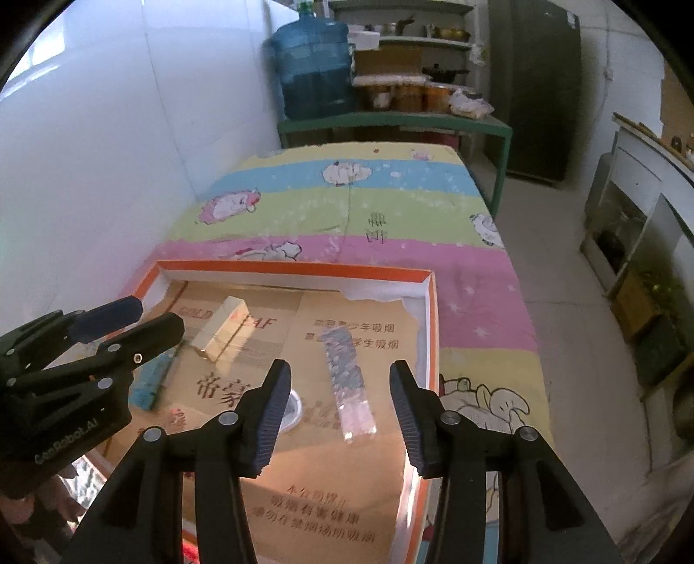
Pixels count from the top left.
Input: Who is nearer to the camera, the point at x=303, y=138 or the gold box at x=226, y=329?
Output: the gold box at x=226, y=329
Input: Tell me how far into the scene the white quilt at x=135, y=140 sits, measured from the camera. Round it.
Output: white quilt not found
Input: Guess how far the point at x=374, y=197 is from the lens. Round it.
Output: about 35cm
